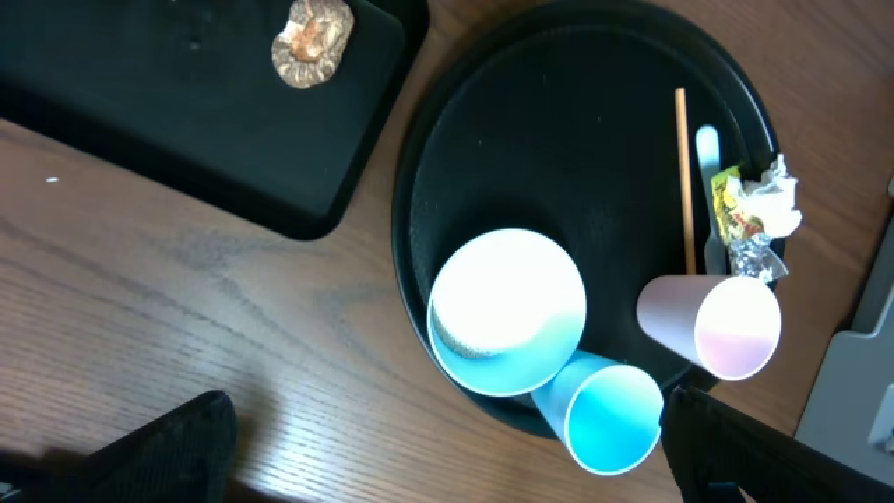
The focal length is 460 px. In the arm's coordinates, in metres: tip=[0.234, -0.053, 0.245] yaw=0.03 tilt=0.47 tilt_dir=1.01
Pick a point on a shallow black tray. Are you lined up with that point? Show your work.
Shallow black tray: pixel (141, 78)
Where the gripper would land: (355, 274)
Gap right in the picture ≈ -0.137 m
Gap up in the picture ≈ 0.132 m
Picture right, in the arm's axes = (cos(yaw), sin(yaw)) = (cos(0.03), sin(0.03)) = (1.000, 0.030)
Picture up, in the arm's axes = (-sin(yaw), cos(yaw)) = (-0.030, 1.000)
Move = gap right × picture right + gap up × picture up = -0.137 × (1.000, 0.030) + 0.132 × (-0.030, 1.000) = (-0.141, 0.128) m
New position = tip + move = (0.234, -0.053) + (-0.141, 0.128) = (0.093, 0.075) m
Distance to move = √((-0.141)² + 0.128²) = 0.190 m
Lined up (within 0.02 m)? 0.190 ≥ 0.02, so no
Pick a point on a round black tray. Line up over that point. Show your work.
Round black tray: pixel (541, 146)
Where the gripper would land: (355, 274)
Gap right in the picture ≈ 0.146 m
Gap up in the picture ≈ 0.102 m
Picture right, in the arm's axes = (cos(yaw), sin(yaw)) = (cos(0.03), sin(0.03)) = (1.000, 0.030)
Picture up, in the arm's axes = (-sin(yaw), cos(yaw)) = (-0.030, 1.000)
Move = gap right × picture right + gap up × picture up = 0.146 × (1.000, 0.030) + 0.102 × (-0.030, 1.000) = (0.143, 0.106) m
New position = tip + move = (0.234, -0.053) + (0.143, 0.106) = (0.377, 0.053) m
Distance to move = √(0.143² + 0.106²) = 0.178 m
Lined up to begin with (within 0.02 m)? 0.178 ≥ 0.02, so no
